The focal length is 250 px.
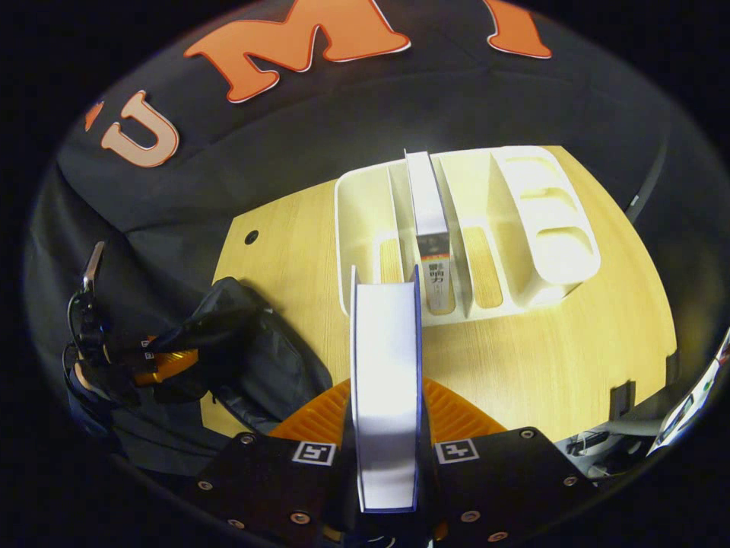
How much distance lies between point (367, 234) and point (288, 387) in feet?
1.180

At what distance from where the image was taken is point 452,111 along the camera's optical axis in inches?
15.18

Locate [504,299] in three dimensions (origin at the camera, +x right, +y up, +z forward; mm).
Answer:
(226, -46, 348)

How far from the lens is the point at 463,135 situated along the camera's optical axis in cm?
45.5

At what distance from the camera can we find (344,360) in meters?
0.407

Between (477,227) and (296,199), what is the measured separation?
1.687 feet

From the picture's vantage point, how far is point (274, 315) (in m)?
0.477

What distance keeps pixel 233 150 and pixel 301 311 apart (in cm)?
47.6

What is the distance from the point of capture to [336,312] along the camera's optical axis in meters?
0.456

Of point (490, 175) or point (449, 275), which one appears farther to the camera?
point (490, 175)

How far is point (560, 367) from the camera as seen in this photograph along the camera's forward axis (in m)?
0.262

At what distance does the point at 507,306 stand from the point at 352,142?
0.508 meters

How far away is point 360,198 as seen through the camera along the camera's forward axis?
401 millimetres

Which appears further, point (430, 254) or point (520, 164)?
point (520, 164)

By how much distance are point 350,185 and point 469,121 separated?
1.114ft

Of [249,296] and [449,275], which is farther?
[249,296]

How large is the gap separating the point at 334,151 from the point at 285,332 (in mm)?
477

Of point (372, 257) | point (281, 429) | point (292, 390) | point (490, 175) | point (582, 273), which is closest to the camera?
point (281, 429)

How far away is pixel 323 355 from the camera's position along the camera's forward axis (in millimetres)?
426

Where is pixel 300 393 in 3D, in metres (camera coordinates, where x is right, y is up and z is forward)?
(-0.112, -0.227, 0.360)

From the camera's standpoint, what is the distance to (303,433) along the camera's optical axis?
0.259 feet

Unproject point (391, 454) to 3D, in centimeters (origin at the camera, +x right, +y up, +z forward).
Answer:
(1.2, -10.2, 9.0)

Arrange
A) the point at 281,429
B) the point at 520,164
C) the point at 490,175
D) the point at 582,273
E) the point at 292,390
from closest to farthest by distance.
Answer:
1. the point at 281,429
2. the point at 582,273
3. the point at 520,164
4. the point at 490,175
5. the point at 292,390
